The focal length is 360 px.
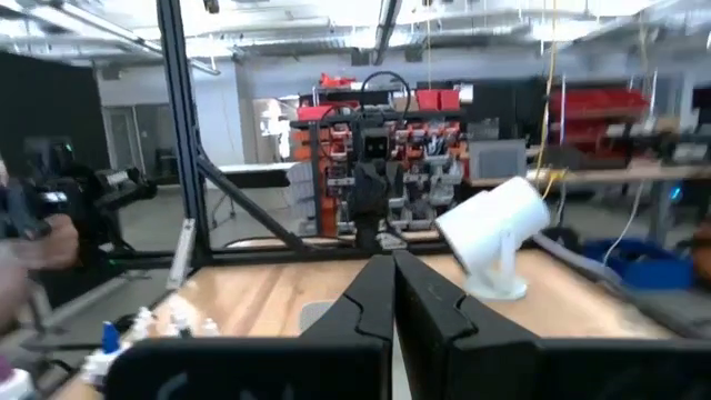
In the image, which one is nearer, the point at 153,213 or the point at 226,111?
the point at 153,213

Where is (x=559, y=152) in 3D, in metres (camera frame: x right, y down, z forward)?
(1.515, -0.369, 2.679)

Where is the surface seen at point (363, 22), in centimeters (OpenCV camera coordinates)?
(8.5, -225.8, 451.5)

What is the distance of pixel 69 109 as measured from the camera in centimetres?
232.4

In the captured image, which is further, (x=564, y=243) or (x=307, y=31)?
(x=307, y=31)

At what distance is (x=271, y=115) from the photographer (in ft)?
15.828

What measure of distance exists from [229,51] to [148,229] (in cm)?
251.4

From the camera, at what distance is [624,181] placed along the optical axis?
2250mm

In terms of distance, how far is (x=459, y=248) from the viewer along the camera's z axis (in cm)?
53.2

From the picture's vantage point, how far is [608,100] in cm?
389.5

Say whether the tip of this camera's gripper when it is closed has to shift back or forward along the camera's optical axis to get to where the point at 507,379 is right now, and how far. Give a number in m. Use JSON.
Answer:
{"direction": "back", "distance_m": 0.068}

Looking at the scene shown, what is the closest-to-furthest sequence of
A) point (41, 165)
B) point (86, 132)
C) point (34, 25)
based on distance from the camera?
point (41, 165)
point (86, 132)
point (34, 25)

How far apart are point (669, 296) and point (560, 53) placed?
11.633ft

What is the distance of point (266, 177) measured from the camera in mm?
4550

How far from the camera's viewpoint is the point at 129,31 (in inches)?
169.70

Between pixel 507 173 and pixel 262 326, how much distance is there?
210.1cm

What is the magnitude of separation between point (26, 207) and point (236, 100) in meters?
4.527

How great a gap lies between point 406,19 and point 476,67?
1084 mm

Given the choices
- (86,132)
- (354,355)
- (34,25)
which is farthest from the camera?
(34,25)

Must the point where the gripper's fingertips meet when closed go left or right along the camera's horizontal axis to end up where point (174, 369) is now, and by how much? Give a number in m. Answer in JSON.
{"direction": "left", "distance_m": 0.029}

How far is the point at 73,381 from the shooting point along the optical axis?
0.414 m

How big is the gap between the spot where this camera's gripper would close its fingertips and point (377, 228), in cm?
67.0

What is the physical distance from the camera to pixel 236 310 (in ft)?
1.857

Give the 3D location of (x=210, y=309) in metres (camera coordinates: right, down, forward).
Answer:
(-0.235, 0.172, 0.575)

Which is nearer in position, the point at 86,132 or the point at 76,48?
the point at 86,132

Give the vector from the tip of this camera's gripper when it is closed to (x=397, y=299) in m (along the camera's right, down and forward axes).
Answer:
(-0.001, 0.005, -0.022)

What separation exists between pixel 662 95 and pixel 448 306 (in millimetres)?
5921
